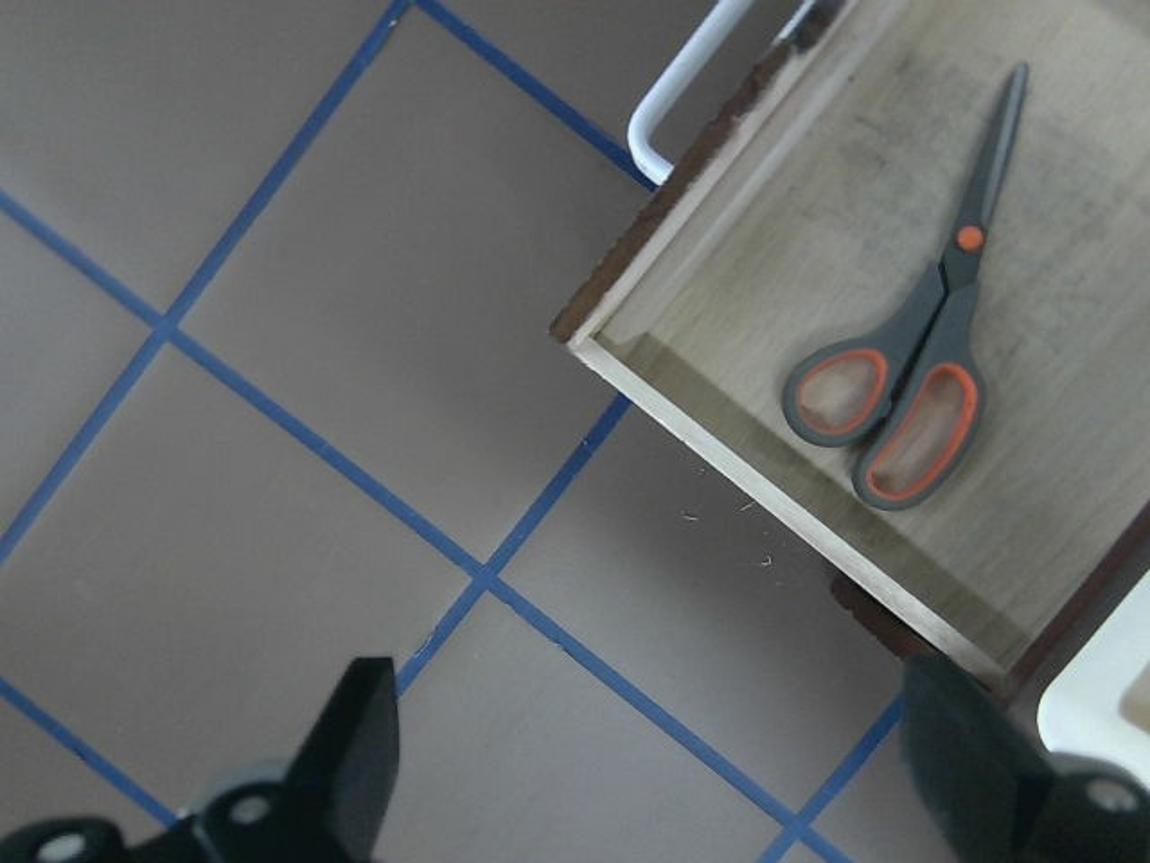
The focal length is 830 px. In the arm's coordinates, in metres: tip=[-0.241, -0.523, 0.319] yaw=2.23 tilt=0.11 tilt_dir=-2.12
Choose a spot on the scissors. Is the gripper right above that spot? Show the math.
Scissors: pixel (908, 373)
Where the gripper would land: (624, 533)
Gap right in the image ≈ 0.116 m
Gap up in the image ≈ 0.081 m
Image right, in the arm's axes = (cos(yaw), sin(yaw)) = (cos(2.23), sin(2.23)) = (-0.612, 0.790)
Image up, in the arm's axes = (-sin(yaw), cos(yaw)) = (-0.790, -0.612)
Move = gap right × image right + gap up × image up = 0.116 × (-0.612, 0.790) + 0.081 × (-0.790, -0.612) = (-0.135, 0.042) m
Target = tip + move = (-0.241, -0.523) + (-0.135, 0.042) = (-0.376, -0.481) m
Length of the move = √((-0.135)² + 0.042²) = 0.141 m
Lined up (within 0.02 m)? 0.141 ≥ 0.02, so no
